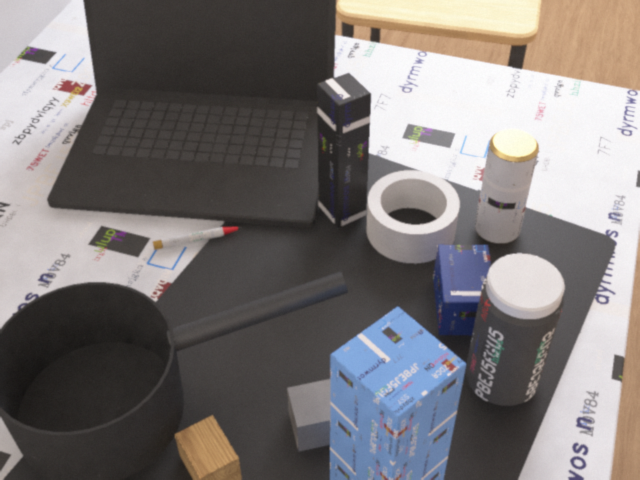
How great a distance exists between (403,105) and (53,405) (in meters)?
0.612

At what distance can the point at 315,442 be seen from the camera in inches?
32.44

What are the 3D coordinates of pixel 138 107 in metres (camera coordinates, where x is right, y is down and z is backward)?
(-0.244, -0.178, -1.170)

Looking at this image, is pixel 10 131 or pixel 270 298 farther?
pixel 10 131

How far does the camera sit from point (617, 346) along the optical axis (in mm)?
913

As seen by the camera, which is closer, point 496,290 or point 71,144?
point 496,290

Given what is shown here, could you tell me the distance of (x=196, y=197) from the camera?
105.1 centimetres

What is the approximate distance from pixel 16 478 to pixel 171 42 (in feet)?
1.930

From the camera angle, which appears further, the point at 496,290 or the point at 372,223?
the point at 372,223

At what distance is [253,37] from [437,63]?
290 millimetres

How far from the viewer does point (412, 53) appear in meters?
1.277

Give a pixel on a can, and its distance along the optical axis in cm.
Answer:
[506,185], 94.0 cm

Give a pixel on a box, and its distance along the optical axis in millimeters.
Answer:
[459,286], 894 millimeters

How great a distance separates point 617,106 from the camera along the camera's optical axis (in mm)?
1188

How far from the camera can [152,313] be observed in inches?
33.33

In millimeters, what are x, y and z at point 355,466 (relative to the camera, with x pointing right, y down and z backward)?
(29, 187, -719)

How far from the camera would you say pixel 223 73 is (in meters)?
1.156

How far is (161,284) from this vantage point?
97.6 centimetres

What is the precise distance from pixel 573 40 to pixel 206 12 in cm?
179.2
